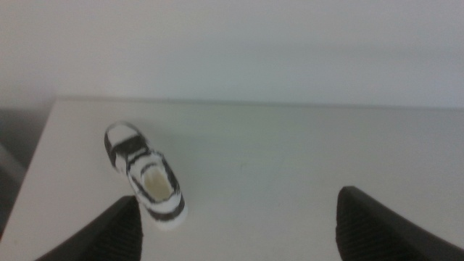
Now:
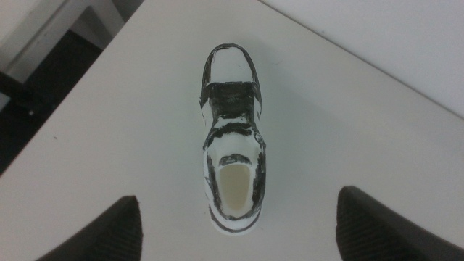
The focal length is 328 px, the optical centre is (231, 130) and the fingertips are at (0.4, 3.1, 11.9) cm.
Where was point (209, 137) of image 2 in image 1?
[127, 168]
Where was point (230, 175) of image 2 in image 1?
[151, 179]
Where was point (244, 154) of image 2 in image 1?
[152, 162]
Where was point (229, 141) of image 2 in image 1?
[140, 161]
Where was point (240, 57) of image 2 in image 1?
[125, 127]
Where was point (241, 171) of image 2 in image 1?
[156, 173]
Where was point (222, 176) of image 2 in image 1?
[147, 183]
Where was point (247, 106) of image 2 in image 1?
[142, 144]
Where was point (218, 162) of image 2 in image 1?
[140, 176]
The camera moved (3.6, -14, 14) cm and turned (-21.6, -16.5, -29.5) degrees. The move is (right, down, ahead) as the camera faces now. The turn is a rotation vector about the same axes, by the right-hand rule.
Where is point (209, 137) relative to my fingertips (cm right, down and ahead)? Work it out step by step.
Match in image 1: (127, 168)
Lens distortion: small
With the camera's turn undone = (127, 168) rotated by (21.6, 16.5, 29.5) degrees = (246, 15)
Shift in y = 15 - 137 = -122 px
Pixels from centre = 15 - 130 = -115 px
Depth = (focal length * move down - pixels from centre * move ahead) / shift = (328 * (-14) - (-115) * 14) / (-122) = (-4592 - (-1610)) / (-122) = -2982 / (-122) = 24.4 cm
Right of the camera = (x - centre x) * depth / focal length = (209 - 231) * 24.4 / 328 = -1.6 cm
Down from the camera = (y - centre y) * depth / focal length = (137 - 130) * 24.4 / 328 = 0.5 cm
Offset = (right, down, depth) - fingertips = (-1.6, 0.5, 24.4) - (0.4, 3.1, 11.9) = (-2.0, -2.6, 12.5) cm
Between the fingers? no
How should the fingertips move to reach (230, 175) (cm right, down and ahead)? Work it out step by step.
Match in image 1: (151, 179)
Lens distortion: small
With the camera's turn undone = (151, 179) rotated by (21.6, 16.5, 29.5) degrees = (261, 37)
Shift in y = 37 - 175 = -138 px
Pixels from centre = 37 - 130 = -93 px
Depth = (focal length * move down - pixels from centre * move ahead) / shift = (328 * (-14) - (-93) * 14) / (-138) = (-4592 - (-1302)) / (-138) = -3290 / (-138) = 23.8 cm
Right of the camera = (x - centre x) * depth / focal length = (230 - 231) * 23.8 / 328 = -0.1 cm
Down from the camera = (y - centre y) * depth / focal length = (175 - 130) * 23.8 / 328 = 3.3 cm
Offset = (right, down, depth) - fingertips = (-0.1, 3.3, 23.8) - (0.4, 3.1, 11.9) = (-0.5, 0.2, 11.9) cm
Between the fingers? no
